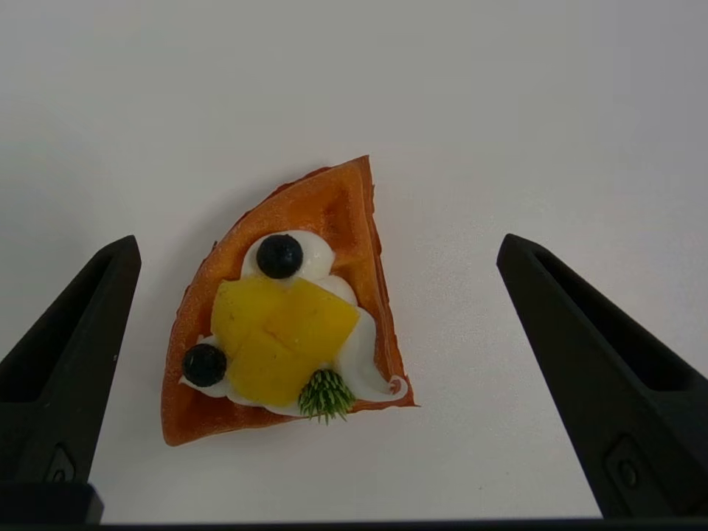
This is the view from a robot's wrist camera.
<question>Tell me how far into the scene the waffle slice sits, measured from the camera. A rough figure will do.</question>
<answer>15 cm</answer>
